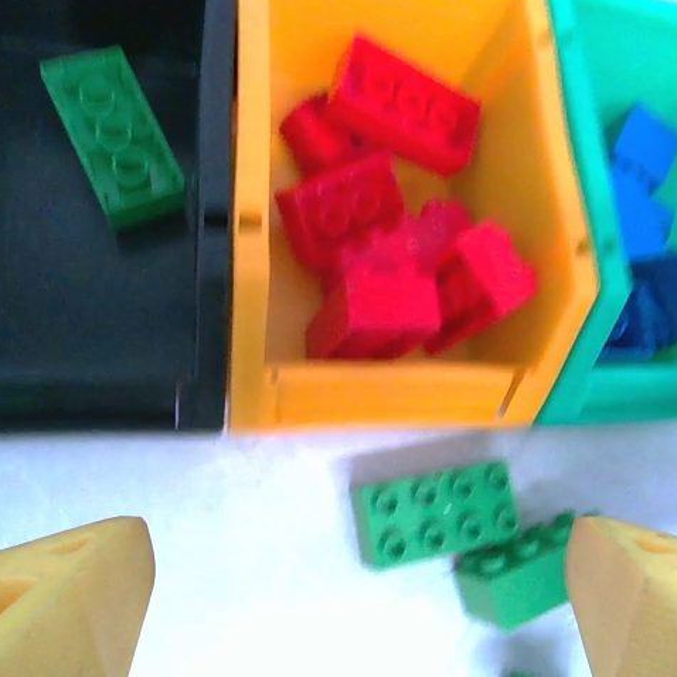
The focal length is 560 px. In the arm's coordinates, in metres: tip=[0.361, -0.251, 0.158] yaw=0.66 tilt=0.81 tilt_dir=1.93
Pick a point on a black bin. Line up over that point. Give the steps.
Black bin: at (53, 323)
Spot straight below the gripper: (256, 532)
Offset right in the image ≈ -0.081 m
Offset up in the image ≈ 0.077 m
Image right, in the arm's axes = (cos(yaw), sin(yaw)) = (cos(0.66), sin(0.66)) = (0.790, 0.613)
Image up, in the arm's axes = (-sin(yaw), cos(yaw)) = (-0.613, 0.790)
Move = offset right * image right + offset up * image up = -0.081 * (0.790, 0.613) + 0.077 * (-0.613, 0.790) = (-0.111, 0.011) m
New position = tip + move = (0.361, -0.251) + (-0.111, 0.011) = (0.250, -0.240) m
Length of the move = sqrt((-0.111)^2 + 0.011^2) = 0.112 m
Lined up before the move (within 0.02 m)? 0.112 >= 0.02, so no
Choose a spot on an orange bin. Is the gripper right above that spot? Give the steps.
Orange bin: at (393, 393)
Spot straight below the gripper: (256, 532)
Offset right in the image ≈ 0.041 m
Offset up in the image ≈ 0.048 m
Image right, in the arm's axes = (cos(yaw), sin(yaw)) = (cos(0.66), sin(0.66)) = (0.790, 0.613)
Image up, in the arm's axes = (-sin(yaw), cos(yaw)) = (-0.613, 0.790)
Move = offset right * image right + offset up * image up = 0.041 * (0.790, 0.613) + 0.048 * (-0.613, 0.790) = (0.003, 0.063) m
New position = tip + move = (0.361, -0.251) + (0.003, 0.063) = (0.364, -0.188) m
Length of the move = sqrt(0.003^2 + 0.063^2) = 0.063 m
Lined up (within 0.02 m)? 0.063 >= 0.02, so no
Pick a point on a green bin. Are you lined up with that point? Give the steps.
Green bin: at (606, 210)
Spot straight below the gripper: (256, 532)
Offset right in the image ≈ 0.108 m
Offset up in the image ≈ 0.108 m
Image right, in the arm's axes = (cos(yaw), sin(yaw)) = (cos(0.66), sin(0.66)) = (0.790, 0.613)
Image up, in the arm's axes = (-sin(yaw), cos(yaw)) = (-0.613, 0.790)
Move = offset right * image right + offset up * image up = 0.108 * (0.790, 0.613) + 0.108 * (-0.613, 0.790) = (0.019, 0.152) m
New position = tip + move = (0.361, -0.251) + (0.019, 0.152) = (0.380, -0.099) m
Length of the move = sqrt(0.019^2 + 0.152^2) = 0.153 m
Lined up (within 0.02 m)? 0.153 >= 0.02, so no
